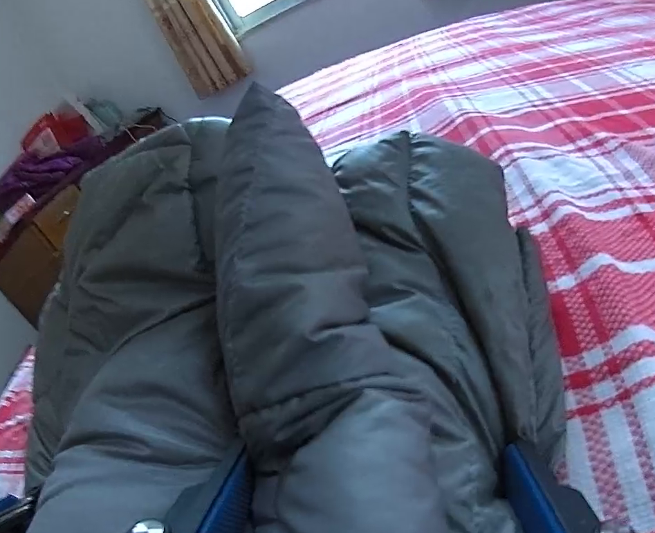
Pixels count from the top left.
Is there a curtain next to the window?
Yes, a tan patterned curtain hangs beside the window.
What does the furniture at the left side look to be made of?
Brown wood, by the look of it
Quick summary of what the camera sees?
A grey padded garment with blue and black gripper fingers at its lower edge, on a red and white plaid bed cover, with a curtain, a window and a cluttered wooden cabinet behind.
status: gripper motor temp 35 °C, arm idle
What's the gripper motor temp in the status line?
The gripper motor is at 35 °C.
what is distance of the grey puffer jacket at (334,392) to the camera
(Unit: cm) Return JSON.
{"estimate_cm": 9.0}
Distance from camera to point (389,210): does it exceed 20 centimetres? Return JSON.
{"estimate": false}
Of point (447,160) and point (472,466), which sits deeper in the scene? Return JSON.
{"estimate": "point (447,160)"}
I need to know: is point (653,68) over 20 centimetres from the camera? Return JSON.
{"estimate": true}
